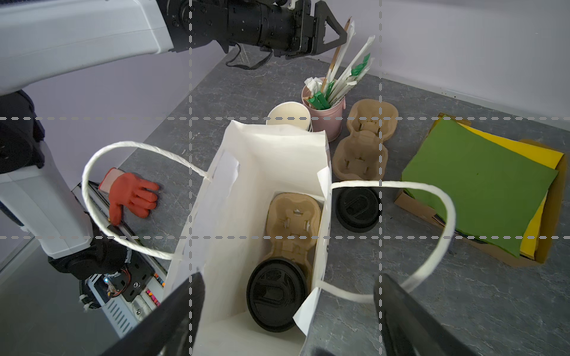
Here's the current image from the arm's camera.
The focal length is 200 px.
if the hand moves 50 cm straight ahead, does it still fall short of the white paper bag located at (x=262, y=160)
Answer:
No.
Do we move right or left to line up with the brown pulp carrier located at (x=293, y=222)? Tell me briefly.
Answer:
Right, I think.
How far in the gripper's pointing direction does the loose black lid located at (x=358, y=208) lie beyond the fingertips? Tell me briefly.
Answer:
25.8 cm.
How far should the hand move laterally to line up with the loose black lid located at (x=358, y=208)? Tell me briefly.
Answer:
Close to 14.1 cm to the right.
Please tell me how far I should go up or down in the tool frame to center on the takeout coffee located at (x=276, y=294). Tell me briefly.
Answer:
Approximately 18.3 cm down.
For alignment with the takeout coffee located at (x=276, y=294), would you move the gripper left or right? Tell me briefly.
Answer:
The takeout coffee located at (x=276, y=294)? left.
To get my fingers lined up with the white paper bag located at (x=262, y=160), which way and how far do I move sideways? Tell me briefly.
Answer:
Approximately 3.6 cm to the left.
